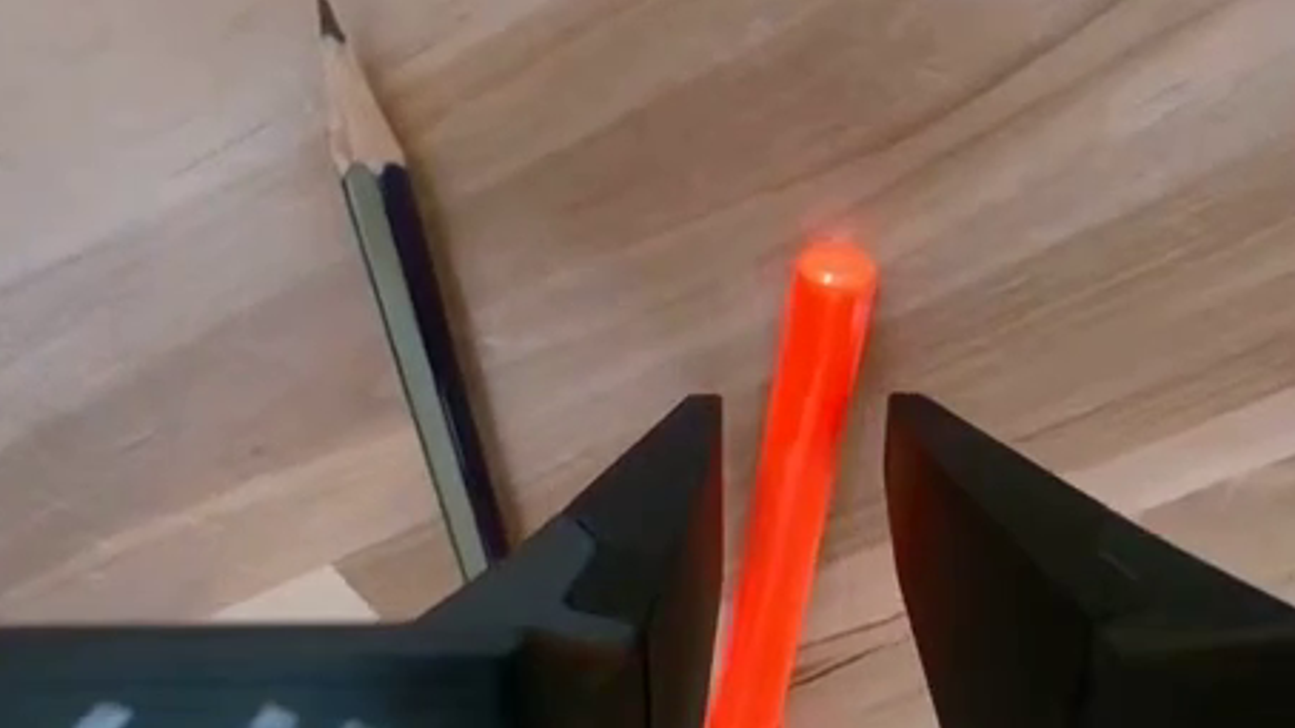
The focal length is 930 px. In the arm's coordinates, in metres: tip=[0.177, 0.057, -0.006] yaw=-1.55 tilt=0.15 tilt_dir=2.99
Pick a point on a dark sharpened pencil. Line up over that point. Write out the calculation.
Dark sharpened pencil: pixel (363, 147)
Going straight down, the gripper lands at: (816, 420)
Offset right in the picture ≈ -0.050 m
Offset up in the picture ≈ 0.033 m
Picture right, in the arm's axes = (cos(yaw), sin(yaw)) = (cos(-1.55), sin(-1.55)) = (0.021, -1.000)
Picture up, in the arm's axes = (-sin(yaw), cos(yaw)) = (1.000, 0.021)
Move = offset right × picture right + offset up × picture up = -0.050 × (0.021, -1.000) + 0.033 × (1.000, 0.021) = (0.032, 0.051) m
New position = tip + move = (0.177, 0.057) + (0.032, 0.051) = (0.209, 0.108) m
Length of the move = √(0.032² + 0.051²) = 0.060 m
Lined up before moving (within 0.02 m)? 0.060 ≥ 0.02, so no
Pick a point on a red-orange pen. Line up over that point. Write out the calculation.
Red-orange pen: pixel (834, 269)
Going straight down, the gripper lands at: (816, 420)
Offset right in the picture ≈ 0.001 m
Offset up in the picture ≈ 0.018 m
Picture right, in the arm's axes = (cos(yaw), sin(yaw)) = (cos(-1.55), sin(-1.55)) = (0.021, -1.000)
Picture up, in the arm's axes = (-sin(yaw), cos(yaw)) = (1.000, 0.021)
Move = offset right × picture right + offset up × picture up = 0.001 × (0.021, -1.000) + 0.018 × (1.000, 0.021) = (0.018, -0.001) m
New position = tip + move = (0.177, 0.057) + (0.018, -0.001) = (0.195, 0.056) m
Length of the move = √(0.018² + (-0.001)²) = 0.018 m
Lined up before moving (within 0.02 m)? 0.018 < 0.02, so yes
